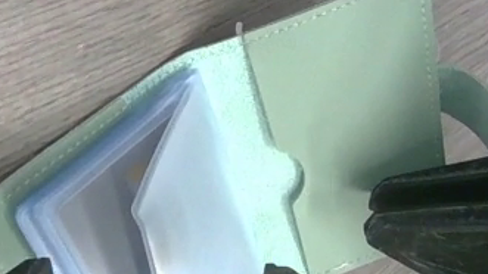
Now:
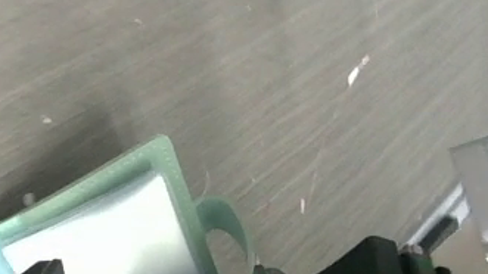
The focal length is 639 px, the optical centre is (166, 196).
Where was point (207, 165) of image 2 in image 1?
hidden
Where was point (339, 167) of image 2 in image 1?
out of view
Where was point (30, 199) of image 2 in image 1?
[240, 28]
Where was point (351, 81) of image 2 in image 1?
out of view
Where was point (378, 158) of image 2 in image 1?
out of view
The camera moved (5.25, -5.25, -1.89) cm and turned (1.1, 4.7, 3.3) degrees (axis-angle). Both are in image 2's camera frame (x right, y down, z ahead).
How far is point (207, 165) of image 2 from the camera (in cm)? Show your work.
Same point in image 1: hidden, so can't triangulate
Estimated depth ≈ 29.6 cm
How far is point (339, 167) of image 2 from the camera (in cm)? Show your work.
Same point in image 1: out of view, so can't triangulate
Estimated depth ≈ 38.7 cm
